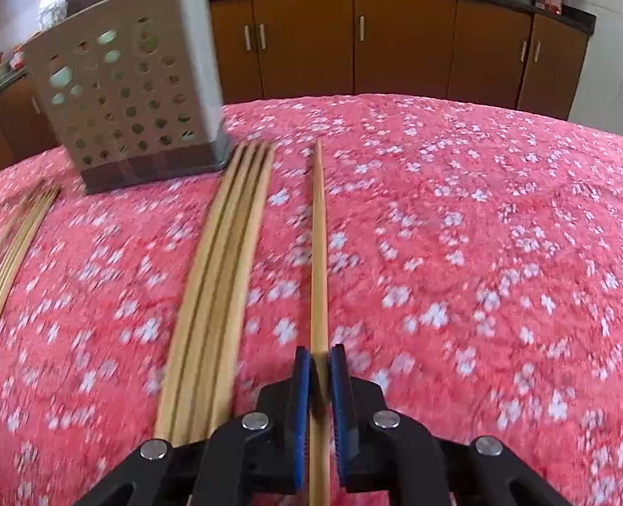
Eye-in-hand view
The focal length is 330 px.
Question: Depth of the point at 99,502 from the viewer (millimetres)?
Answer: 39 millimetres

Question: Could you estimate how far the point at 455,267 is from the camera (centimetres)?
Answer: 15.5 centimetres

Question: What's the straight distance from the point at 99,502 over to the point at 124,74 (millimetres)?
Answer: 218 millimetres

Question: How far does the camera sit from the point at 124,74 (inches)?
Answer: 6.4 inches

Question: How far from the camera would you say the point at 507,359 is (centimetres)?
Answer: 11.9 centimetres

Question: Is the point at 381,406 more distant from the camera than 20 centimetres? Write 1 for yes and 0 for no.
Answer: 0

